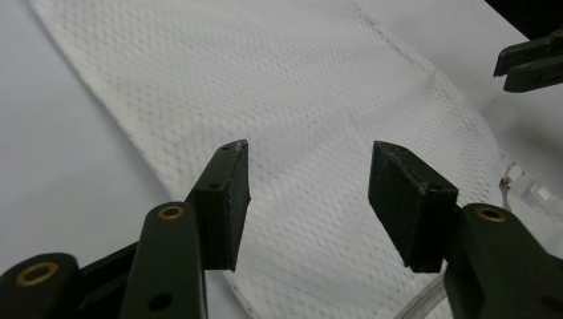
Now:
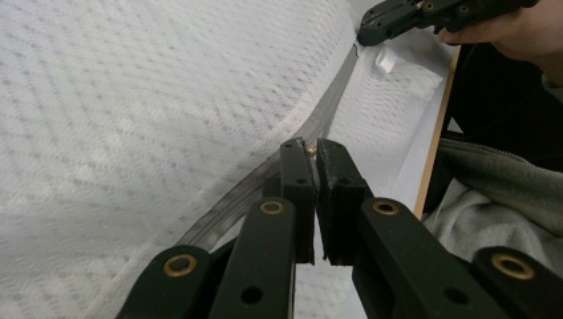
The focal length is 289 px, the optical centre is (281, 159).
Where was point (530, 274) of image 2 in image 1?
on the gripper
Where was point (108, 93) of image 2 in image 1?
[353, 209]
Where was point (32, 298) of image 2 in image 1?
out of view
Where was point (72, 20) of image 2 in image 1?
[337, 165]
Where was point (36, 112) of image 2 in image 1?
[324, 218]
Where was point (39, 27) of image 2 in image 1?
[324, 170]
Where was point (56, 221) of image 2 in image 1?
[333, 283]
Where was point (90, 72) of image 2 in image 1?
[345, 196]
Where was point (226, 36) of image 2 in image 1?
hidden
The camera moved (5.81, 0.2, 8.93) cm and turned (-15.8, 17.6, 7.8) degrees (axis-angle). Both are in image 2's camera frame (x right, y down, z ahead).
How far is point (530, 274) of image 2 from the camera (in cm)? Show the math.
Match in image 1: it moves with the camera, so can't triangulate
Depth by eye ≈ 5.4 cm
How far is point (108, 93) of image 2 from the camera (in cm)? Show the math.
Match in image 1: (353, 209)
Lens distortion: small
With the camera's turn undone = (353, 209) rotated by (15.8, -17.6, -7.8) degrees = (263, 124)
Disparity in x = 263 - 108 = 155 px
Pixels from centre = 263 - 281 = -18 px
Depth = (focal length · move right - pixels from centre · move ahead) / disparity = (289 · 5.81 - (-18) · 8.93) / 155 = (1679.09 - (-160.74)) / 155 = 1839.83 / 155 = 11.9 cm
